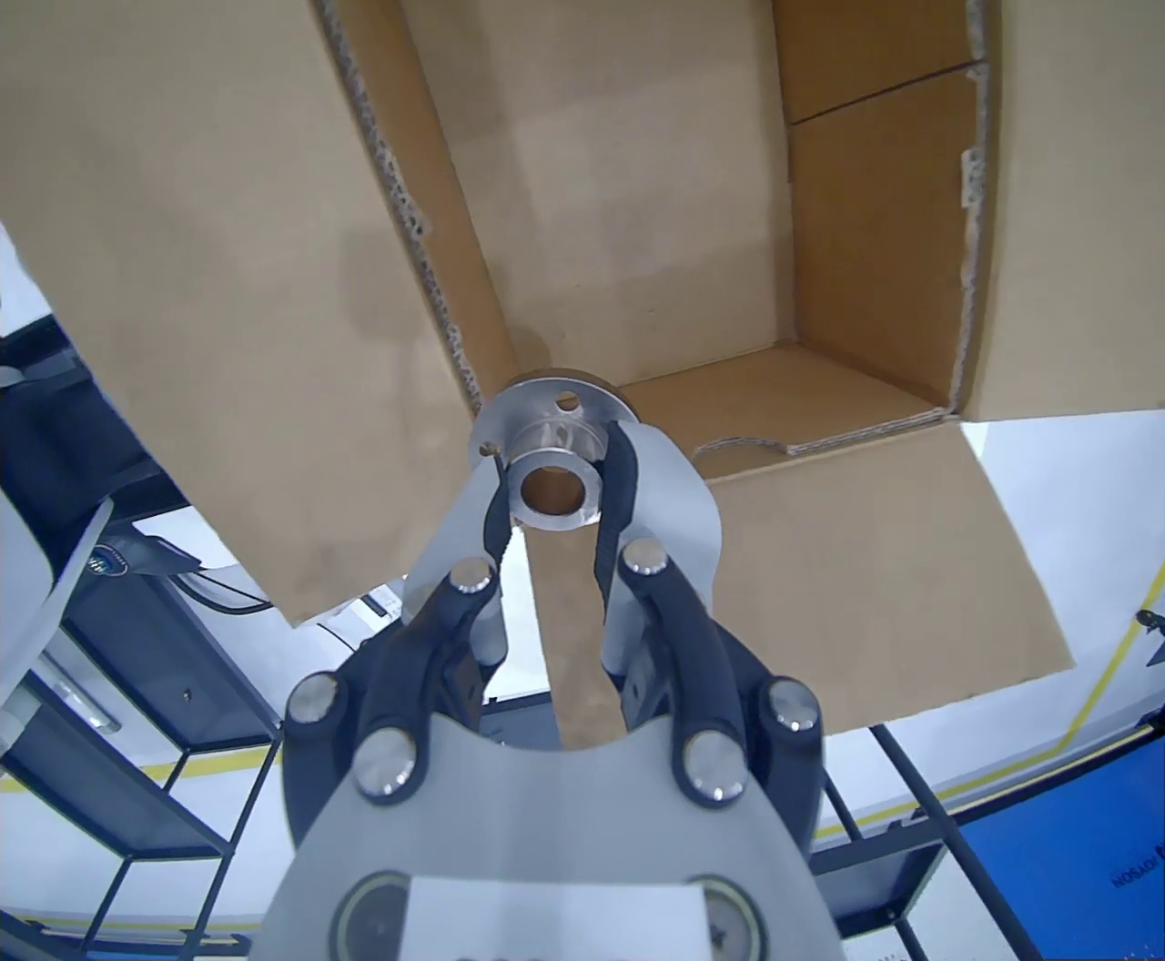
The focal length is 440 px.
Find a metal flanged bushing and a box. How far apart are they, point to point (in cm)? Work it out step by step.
Metal flanged bushing: pixel (548, 421), depth: about 12.4 cm
Box: pixel (839, 245), depth: about 25.7 cm
Gap in the image plane: about 21.5 cm
Depth gap = 25.7 - 12.4 = 13.3 cm
Straight-line distance = sqrt(gap in the image plane^2 + depth gap^2) = sqrt(21.5^2 + 13.3^2) = 25.3 cm
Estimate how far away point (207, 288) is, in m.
0.149
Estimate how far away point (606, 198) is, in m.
0.291
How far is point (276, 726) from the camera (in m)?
1.386
